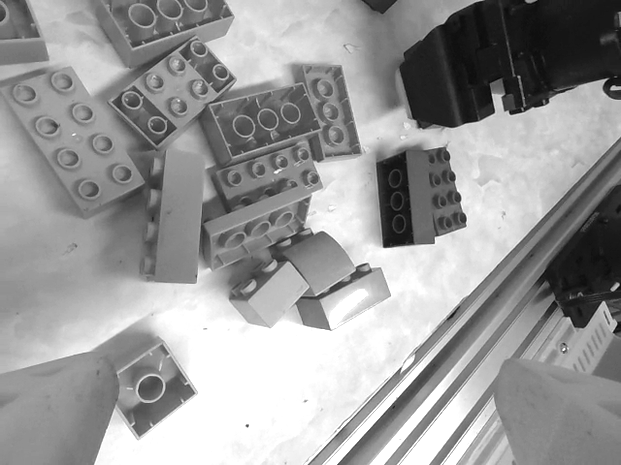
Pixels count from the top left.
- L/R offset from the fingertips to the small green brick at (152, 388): 7.2 cm left
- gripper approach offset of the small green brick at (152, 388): 5.8 cm
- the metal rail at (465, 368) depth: 30.1 cm
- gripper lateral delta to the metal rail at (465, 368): 12.7 cm right
